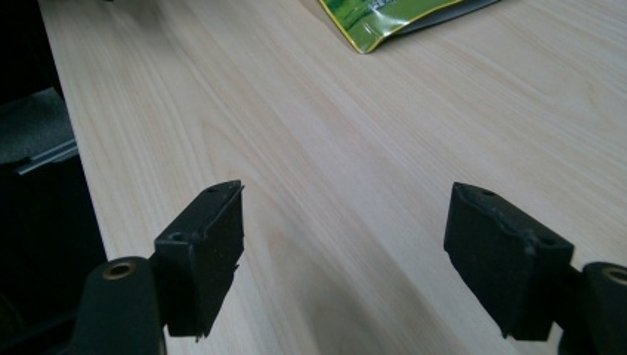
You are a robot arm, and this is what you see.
The z-distance from the camera to the spot at pixel (515, 98) is 17 centimetres.
The depth gap between the spot at pixel (436, 17) and the farther spot at pixel (21, 126) is 94 centimetres.
The Euclidean distance from the spot at pixel (436, 256) to the spot at pixel (515, 98) measures 10 centimetres.
The depth of the spot at pixel (120, 246) is 15 centimetres.
